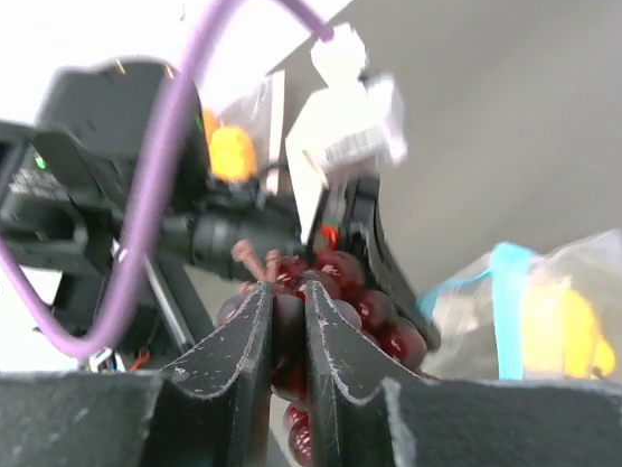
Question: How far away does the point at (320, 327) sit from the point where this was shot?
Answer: 4.0 in

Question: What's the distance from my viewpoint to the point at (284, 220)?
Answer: 9.3 in

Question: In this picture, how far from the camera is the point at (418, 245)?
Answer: 17.8 in

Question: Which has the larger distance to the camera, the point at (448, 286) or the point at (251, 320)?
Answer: the point at (448, 286)

